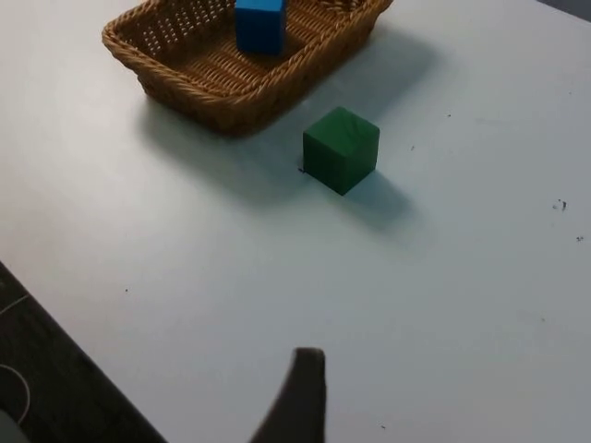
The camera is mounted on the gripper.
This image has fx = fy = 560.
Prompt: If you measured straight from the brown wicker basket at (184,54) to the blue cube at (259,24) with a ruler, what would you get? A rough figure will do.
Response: about 95 mm

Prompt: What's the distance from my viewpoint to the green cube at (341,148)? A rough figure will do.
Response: about 484 mm

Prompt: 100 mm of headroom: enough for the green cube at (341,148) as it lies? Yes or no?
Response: yes

